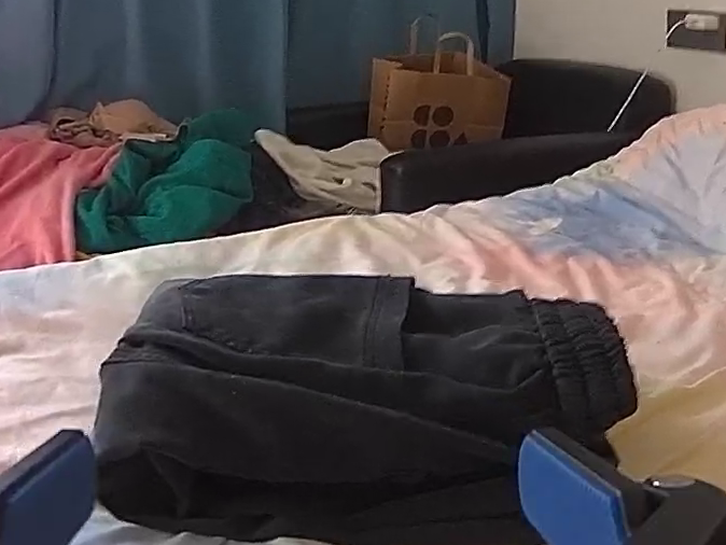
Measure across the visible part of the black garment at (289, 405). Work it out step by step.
Physical size ≈ 28.9 cm
Opposite edges: (101, 390), (603, 432)
Size in pixels = √((603 − 101)² + (432 − 390)²) = 504 px
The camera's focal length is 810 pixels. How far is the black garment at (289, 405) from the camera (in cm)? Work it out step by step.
Depth = focal length × physical size / size in pixels = 810 × 28.9 / 504 = 46.4 cm
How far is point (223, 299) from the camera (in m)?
0.56
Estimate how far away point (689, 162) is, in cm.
97.2
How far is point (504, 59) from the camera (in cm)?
211.6
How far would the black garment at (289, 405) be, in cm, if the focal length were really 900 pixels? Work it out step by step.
Depth = focal length × physical size / size in pixels = 900 × 28.9 / 504 = 51.6 cm
